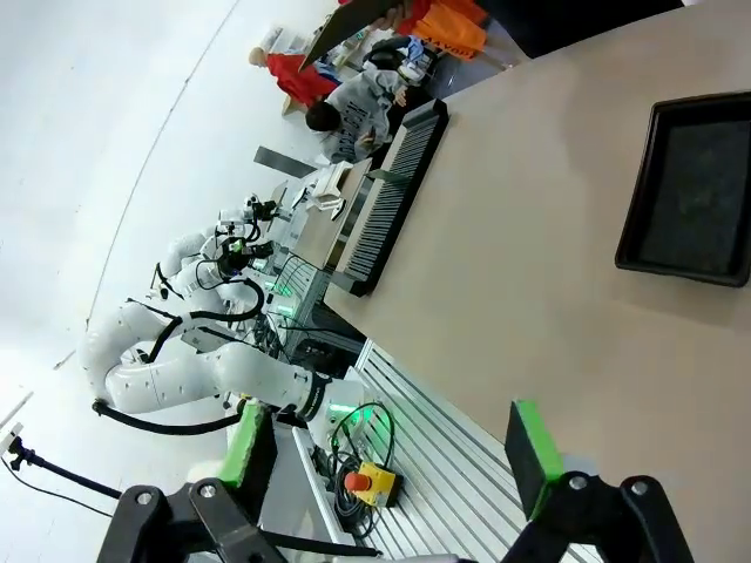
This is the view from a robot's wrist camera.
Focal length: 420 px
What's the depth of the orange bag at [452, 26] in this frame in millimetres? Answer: approximately 2267 millimetres
